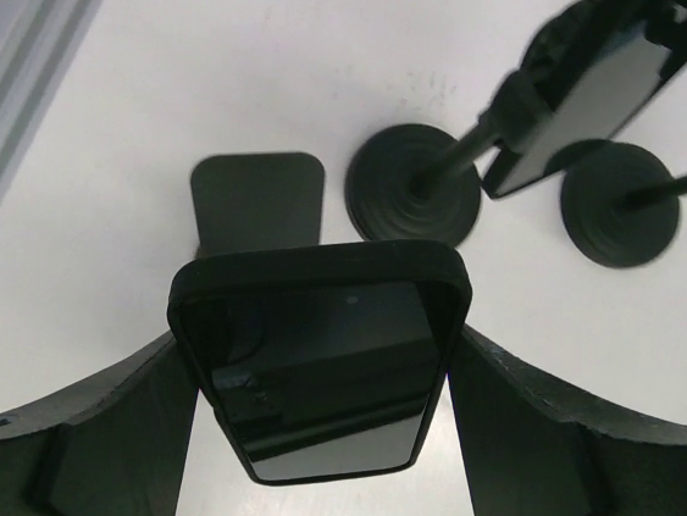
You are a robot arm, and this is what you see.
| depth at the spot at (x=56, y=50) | 37.0 cm |
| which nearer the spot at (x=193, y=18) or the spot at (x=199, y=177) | The spot at (x=199, y=177) |
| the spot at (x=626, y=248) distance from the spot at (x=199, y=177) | 35.9 cm |
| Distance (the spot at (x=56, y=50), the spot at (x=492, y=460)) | 42.3 cm |
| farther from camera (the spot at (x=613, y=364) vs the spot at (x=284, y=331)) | The spot at (x=613, y=364) |
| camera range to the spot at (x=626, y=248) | 41.0 cm |
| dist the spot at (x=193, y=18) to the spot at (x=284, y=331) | 34.6 cm |
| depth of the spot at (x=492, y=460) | 10.5 cm |
